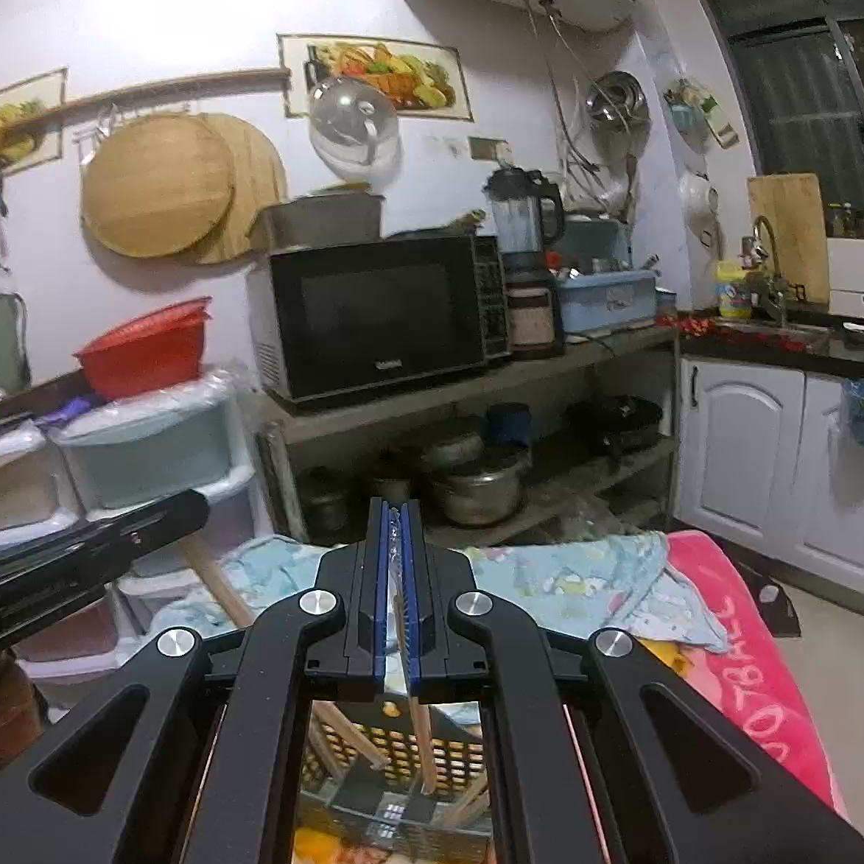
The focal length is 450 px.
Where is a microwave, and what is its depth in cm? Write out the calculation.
Pixel: (353, 317)
Edge pixels: (370, 242), (386, 386)
Size in pixels = √((386 − 370)² + (386 − 242)²) = 145 px
Physical size ≈ 25.5 cm
Distance = focal length × physical size ÷ size in pixels = 450 × 25.5 ÷ 145 = 79.1 cm
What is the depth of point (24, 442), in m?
0.59
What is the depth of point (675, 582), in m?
0.48
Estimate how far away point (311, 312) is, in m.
0.74
